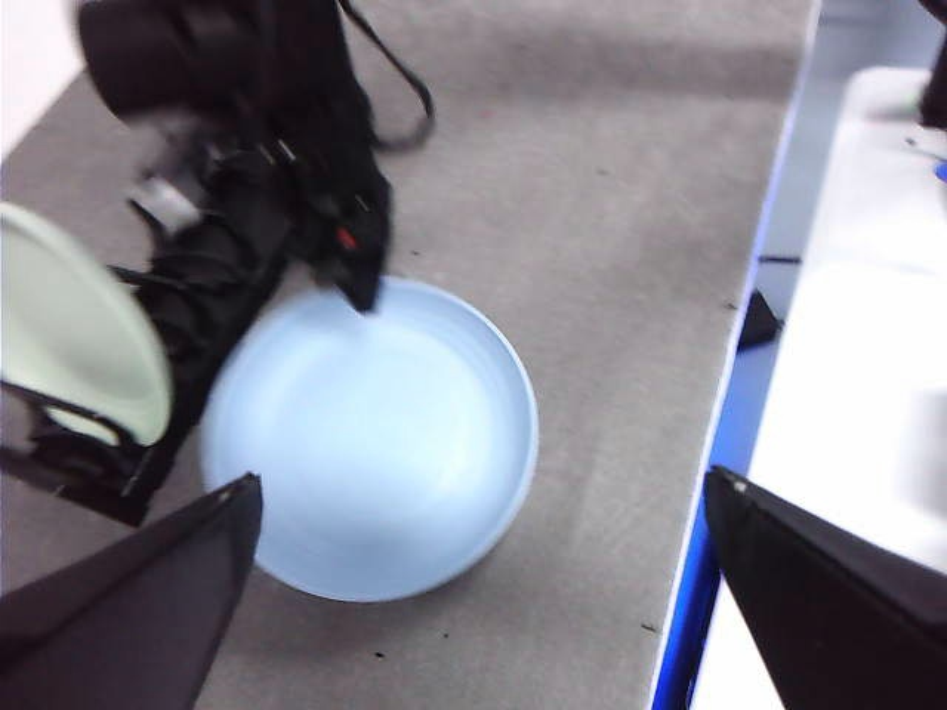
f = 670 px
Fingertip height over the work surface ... 29.1 cm
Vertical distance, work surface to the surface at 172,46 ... 26.0 cm
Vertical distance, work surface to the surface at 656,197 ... 0.0 cm
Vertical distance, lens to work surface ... 41.8 cm
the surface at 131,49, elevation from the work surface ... 26.4 cm
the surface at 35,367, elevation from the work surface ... 5.5 cm
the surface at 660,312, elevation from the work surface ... 0.0 cm
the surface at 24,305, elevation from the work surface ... 9.3 cm
